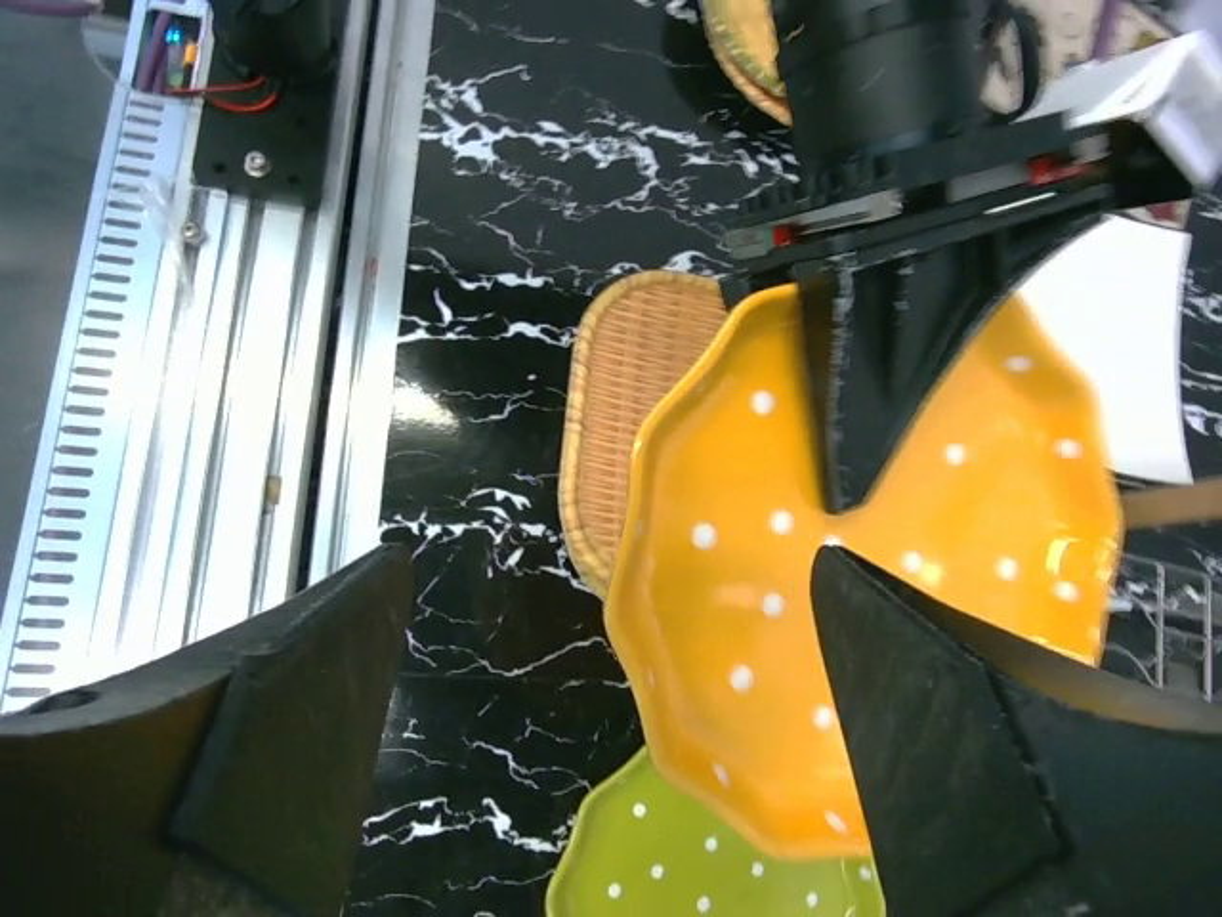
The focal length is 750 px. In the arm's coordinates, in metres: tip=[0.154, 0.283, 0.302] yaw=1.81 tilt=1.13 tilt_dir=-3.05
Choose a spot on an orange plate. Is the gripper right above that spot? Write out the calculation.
Orange plate: at (990, 511)
Spot straight below the gripper: (474, 619)
Error right in the picture ≈ 0.160 m
Error up in the picture ≈ 0.029 m
Picture right, in the arm's axes = (cos(yaw), sin(yaw)) = (cos(1.81), sin(1.81)) = (-0.237, 0.972)
Picture up, in the arm's axes = (-sin(yaw), cos(yaw)) = (-0.972, -0.237)
Move = error right · picture right + error up · picture up = 0.160 · (-0.237, 0.972) + 0.029 · (-0.972, -0.237) = (-0.066, 0.149) m
Target = tip + move = (0.154, 0.283) + (-0.066, 0.149) = (0.088, 0.432) m
Distance to move = √((-0.066)² + 0.149²) = 0.163 m
Lined up (within 0.02 m)? 0.163 ≥ 0.02, so no
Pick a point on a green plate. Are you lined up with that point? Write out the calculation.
Green plate: at (652, 854)
Spot straight below the gripper: (474, 619)
Error right in the picture ≈ 0.100 m
Error up in the picture ≈ -0.129 m
Picture right, in the arm's axes = (cos(yaw), sin(yaw)) = (cos(1.81), sin(1.81)) = (-0.237, 0.972)
Picture up, in the arm's axes = (-sin(yaw), cos(yaw)) = (-0.972, -0.237)
Move = error right · picture right + error up · picture up = 0.100 · (-0.237, 0.972) + (-0.129) · (-0.972, -0.237) = (0.102, 0.128) m
Target = tip + move = (0.154, 0.283) + (0.102, 0.128) = (0.256, 0.411) m
Distance to move = √(0.102² + 0.128²) = 0.164 m
Lined up (within 0.02 m)? 0.164 ≥ 0.02, so no
